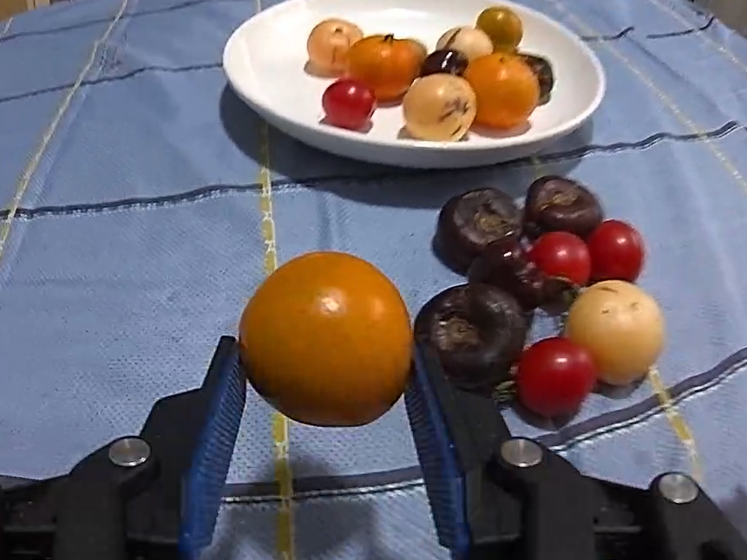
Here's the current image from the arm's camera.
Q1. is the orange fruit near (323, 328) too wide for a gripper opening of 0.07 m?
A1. Nope.

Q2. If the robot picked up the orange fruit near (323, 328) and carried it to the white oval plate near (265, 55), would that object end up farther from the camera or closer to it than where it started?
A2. Farther.

